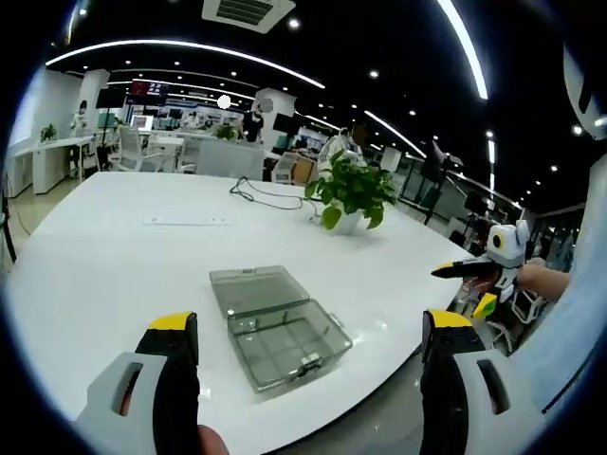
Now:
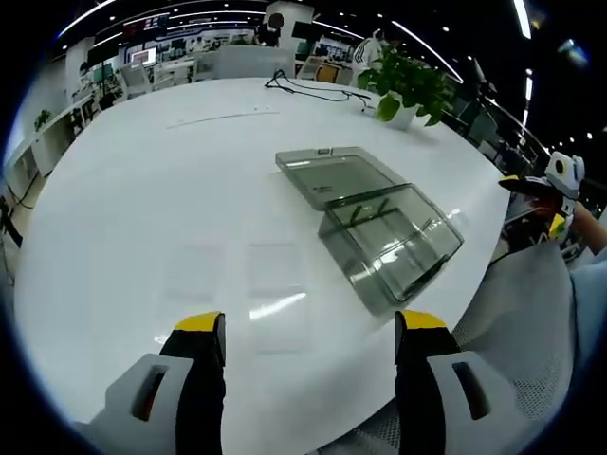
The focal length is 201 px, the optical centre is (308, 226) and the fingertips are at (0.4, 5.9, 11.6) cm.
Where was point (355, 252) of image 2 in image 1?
[241, 353]
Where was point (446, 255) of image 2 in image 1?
[322, 357]
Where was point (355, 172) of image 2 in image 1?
[271, 287]
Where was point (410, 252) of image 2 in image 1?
[304, 353]
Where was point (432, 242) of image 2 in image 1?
[330, 343]
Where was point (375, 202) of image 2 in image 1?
[275, 314]
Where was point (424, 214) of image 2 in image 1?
[323, 323]
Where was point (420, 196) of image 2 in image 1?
[319, 309]
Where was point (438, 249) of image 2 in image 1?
[334, 349]
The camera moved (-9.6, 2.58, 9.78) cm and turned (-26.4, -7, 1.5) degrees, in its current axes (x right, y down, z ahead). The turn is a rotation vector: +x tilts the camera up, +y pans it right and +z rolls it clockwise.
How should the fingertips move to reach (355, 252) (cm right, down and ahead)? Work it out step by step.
In image 1: (241, 353)
Lens distortion: too large to triangulate
Depth ≈ 16.9 cm
Right of the camera = (x - centre x) * depth / focal length = (355 - 308) * 16.9 / 201 = 4.0 cm
Down from the camera = (y - centre y) * depth / focal length = (252 - 226) * 16.9 / 201 = 2.2 cm
From the fingertips = (right, down, depth) - fingertips = (4.0, 2.2, 16.9) - (0.4, 5.9, 11.6) = (3.6, -3.7, 5.3) cm
Between the fingers? no
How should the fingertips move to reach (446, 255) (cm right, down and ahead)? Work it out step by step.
In image 1: (322, 357)
Lens distortion: too large to triangulate
Depth ≈ 17.8 cm
Right of the camera ≈ 14.9 cm
Down from the camera ≈ 3.1 cm
From the fingertips = (right, down, depth) - fingertips = (14.9, 3.1, 17.8) - (0.4, 5.9, 11.6) = (14.5, -2.8, 6.2) cm
Between the fingers? no
